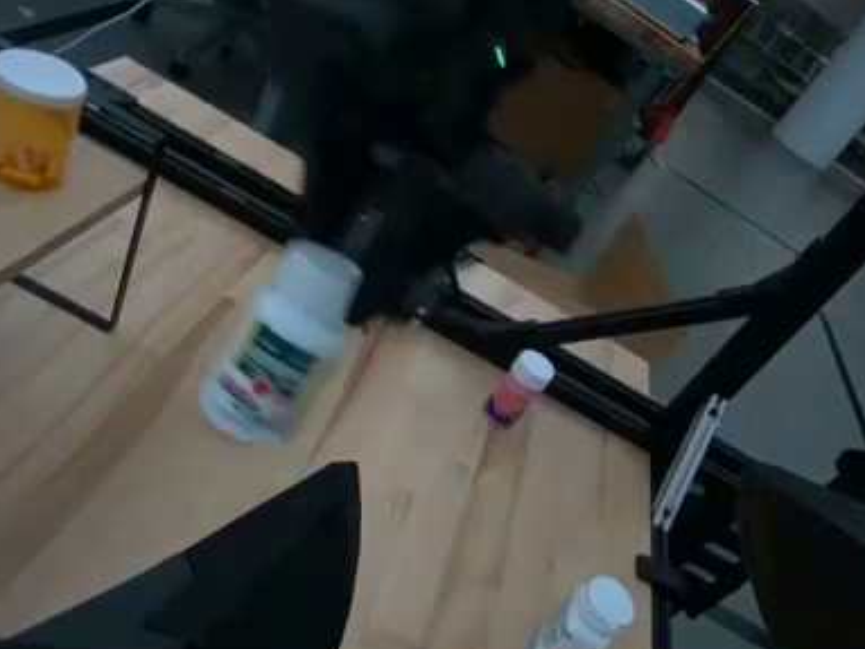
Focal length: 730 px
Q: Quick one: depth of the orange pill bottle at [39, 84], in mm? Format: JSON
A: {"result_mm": 392}
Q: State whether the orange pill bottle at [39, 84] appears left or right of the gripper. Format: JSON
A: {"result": "left"}
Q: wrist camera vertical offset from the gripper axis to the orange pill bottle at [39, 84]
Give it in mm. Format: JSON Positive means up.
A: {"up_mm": 68}
